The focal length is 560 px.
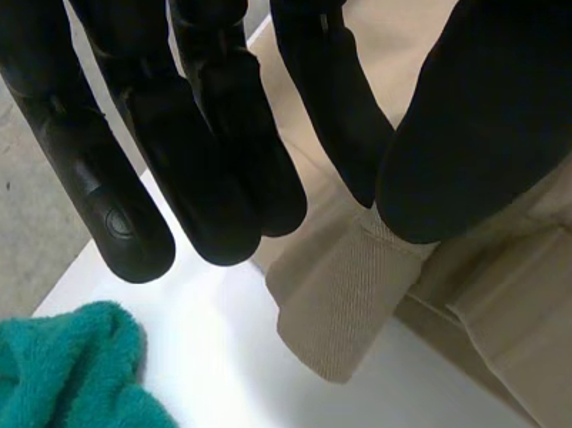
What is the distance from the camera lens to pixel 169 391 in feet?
0.843

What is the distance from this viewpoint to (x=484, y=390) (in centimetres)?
14.6

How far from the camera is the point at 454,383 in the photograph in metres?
0.153

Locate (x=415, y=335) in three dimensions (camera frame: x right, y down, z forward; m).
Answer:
(0.041, 0.038, 0.173)

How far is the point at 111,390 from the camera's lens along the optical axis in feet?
0.845

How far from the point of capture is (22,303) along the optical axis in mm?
597

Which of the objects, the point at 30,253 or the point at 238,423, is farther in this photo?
the point at 30,253

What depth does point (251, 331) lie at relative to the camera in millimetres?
242

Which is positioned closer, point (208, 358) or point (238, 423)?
point (238, 423)

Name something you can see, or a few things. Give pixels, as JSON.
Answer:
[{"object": "hem", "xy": [341, 303]}]

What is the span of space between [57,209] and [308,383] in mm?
489

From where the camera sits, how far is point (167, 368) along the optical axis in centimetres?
27.3

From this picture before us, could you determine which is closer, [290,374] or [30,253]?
[290,374]

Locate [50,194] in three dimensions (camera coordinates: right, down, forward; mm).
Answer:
(-252, -20, 601)

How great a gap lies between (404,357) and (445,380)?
1.8 cm

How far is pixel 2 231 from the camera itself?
0.583m

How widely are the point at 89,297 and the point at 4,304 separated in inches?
7.23

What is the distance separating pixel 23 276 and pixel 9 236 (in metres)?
0.045
